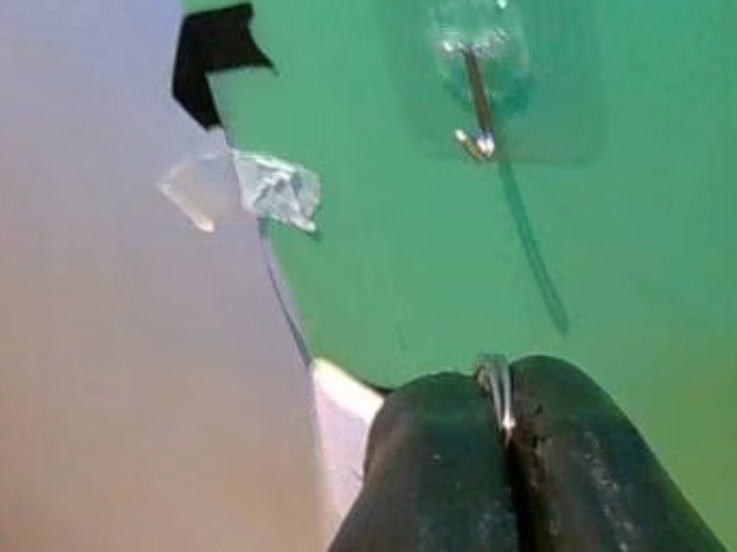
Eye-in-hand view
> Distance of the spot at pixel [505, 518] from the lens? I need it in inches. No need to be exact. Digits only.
3
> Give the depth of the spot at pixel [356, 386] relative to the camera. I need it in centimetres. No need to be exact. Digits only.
27
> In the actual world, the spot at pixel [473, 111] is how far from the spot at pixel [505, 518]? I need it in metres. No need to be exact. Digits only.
0.12
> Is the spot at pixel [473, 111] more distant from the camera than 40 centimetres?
no
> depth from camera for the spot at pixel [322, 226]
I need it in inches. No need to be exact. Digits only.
9
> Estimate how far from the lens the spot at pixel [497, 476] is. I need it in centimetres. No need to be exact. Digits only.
7
